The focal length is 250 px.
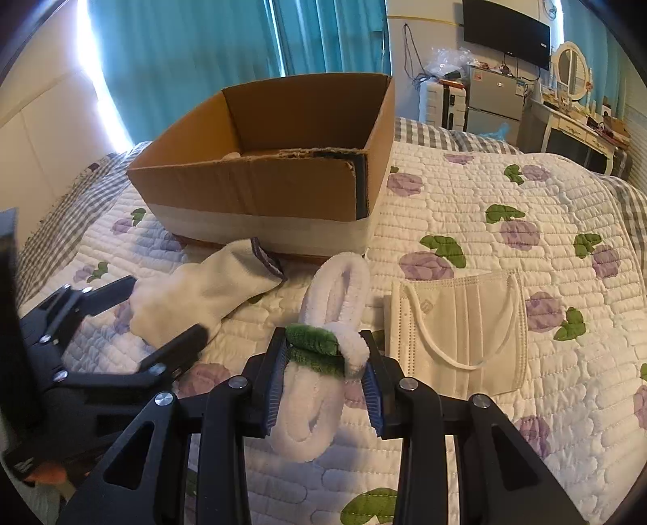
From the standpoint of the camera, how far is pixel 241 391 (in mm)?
70

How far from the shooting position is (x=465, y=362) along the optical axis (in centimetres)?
13.2

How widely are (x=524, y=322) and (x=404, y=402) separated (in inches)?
4.59

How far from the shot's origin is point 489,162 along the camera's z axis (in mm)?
264

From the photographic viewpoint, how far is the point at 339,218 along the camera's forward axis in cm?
15.3

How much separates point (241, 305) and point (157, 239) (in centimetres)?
17.0

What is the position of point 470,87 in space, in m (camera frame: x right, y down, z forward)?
(0.904, -1.130, 1.013)

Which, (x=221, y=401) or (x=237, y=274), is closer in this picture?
(x=221, y=401)

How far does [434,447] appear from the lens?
4.6cm

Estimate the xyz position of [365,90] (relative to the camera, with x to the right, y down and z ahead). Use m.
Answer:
(0.047, -0.199, 0.218)

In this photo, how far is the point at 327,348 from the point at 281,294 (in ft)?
0.370

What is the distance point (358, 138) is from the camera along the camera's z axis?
27.3cm

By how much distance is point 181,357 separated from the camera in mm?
120

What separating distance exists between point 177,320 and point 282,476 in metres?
0.122

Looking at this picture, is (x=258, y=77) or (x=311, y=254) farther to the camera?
(x=258, y=77)

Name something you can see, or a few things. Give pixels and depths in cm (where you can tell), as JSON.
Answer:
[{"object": "box", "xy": [263, 181], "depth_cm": 13.7}, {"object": "cream face mask", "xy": [457, 326], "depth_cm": 14.3}, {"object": "green band", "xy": [313, 339]}, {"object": "sock", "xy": [202, 295], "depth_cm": 16.1}, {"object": "wall TV", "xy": [505, 36]}, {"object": "small fridge", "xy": [493, 101], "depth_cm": 101.0}]

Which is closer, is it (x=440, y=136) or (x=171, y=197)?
(x=171, y=197)

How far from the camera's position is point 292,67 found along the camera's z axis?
156.4cm
